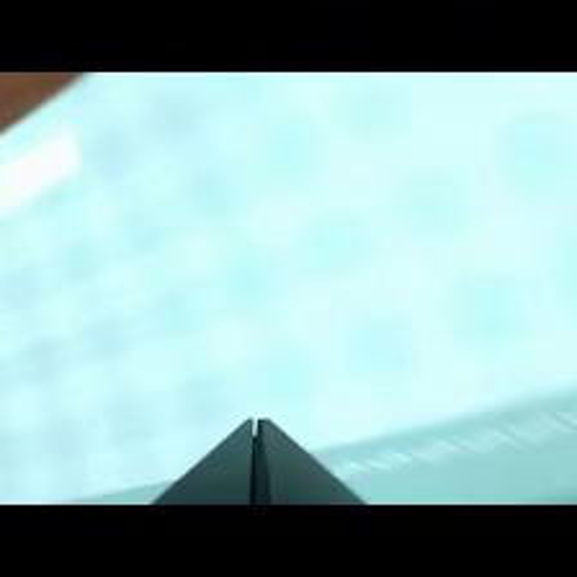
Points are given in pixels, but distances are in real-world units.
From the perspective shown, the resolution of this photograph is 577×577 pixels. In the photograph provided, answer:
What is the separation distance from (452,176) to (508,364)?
0.469 ft

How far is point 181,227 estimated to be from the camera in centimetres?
52.2

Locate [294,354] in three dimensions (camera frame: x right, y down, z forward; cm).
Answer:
(3.5, 2.7, 47.0)

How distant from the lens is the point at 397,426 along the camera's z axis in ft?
1.43

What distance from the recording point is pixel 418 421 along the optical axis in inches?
16.92

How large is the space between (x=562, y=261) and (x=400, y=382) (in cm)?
13.7

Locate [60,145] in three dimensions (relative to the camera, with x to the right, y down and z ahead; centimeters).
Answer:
(-18.6, -17.1, 57.8)

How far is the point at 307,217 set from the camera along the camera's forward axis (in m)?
0.48

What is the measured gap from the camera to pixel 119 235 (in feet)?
1.79

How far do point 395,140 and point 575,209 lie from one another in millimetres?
137

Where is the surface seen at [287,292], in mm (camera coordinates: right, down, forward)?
(30, -23, 476)

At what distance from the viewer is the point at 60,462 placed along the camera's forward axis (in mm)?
562

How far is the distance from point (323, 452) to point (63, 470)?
259 millimetres

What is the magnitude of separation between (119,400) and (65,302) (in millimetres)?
109

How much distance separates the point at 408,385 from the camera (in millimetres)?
435

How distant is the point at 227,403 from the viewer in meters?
0.49

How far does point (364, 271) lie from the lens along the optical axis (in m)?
0.46

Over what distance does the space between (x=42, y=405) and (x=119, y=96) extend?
305mm
